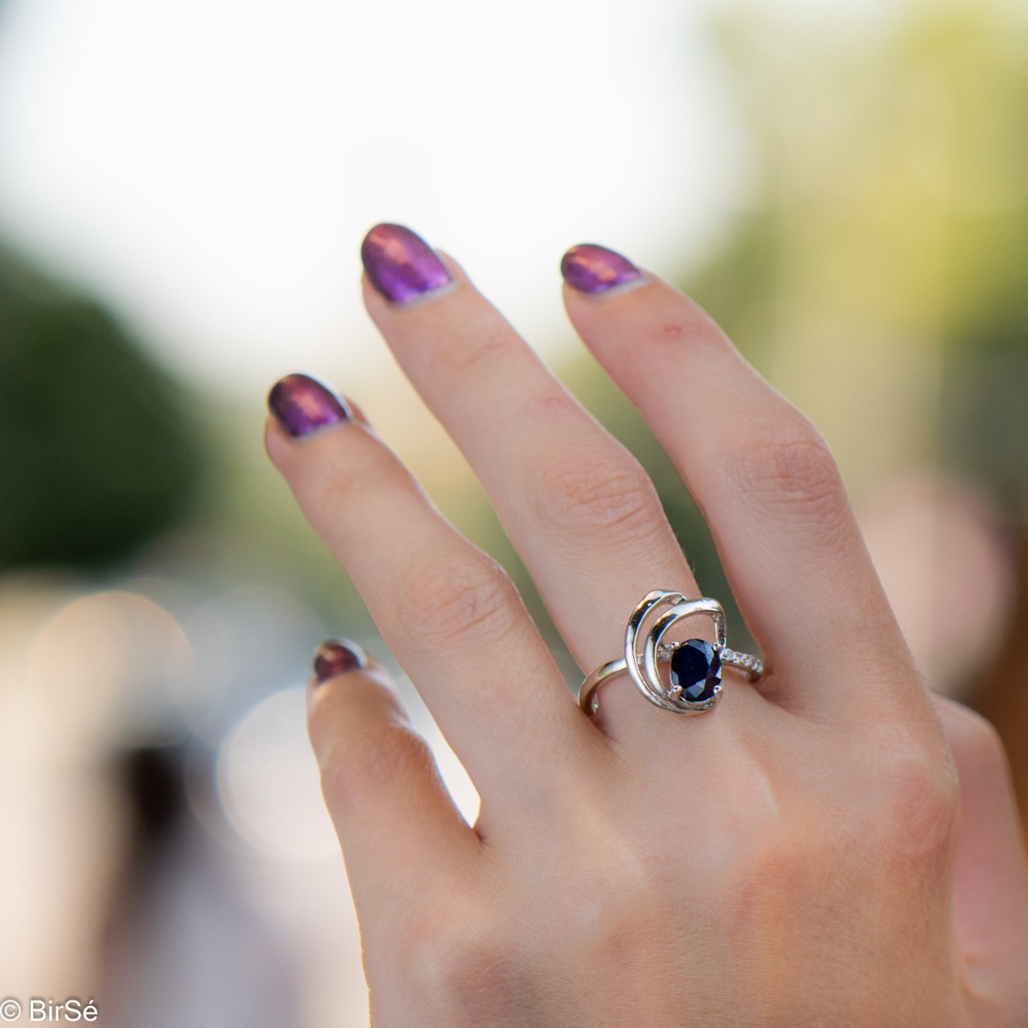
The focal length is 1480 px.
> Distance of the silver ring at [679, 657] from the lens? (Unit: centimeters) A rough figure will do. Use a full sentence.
The range from the camera to the silver ring at [679, 657] is 18 cm.
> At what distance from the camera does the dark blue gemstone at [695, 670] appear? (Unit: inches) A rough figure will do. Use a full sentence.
The z-distance from the camera to the dark blue gemstone at [695, 670] is 7 in.
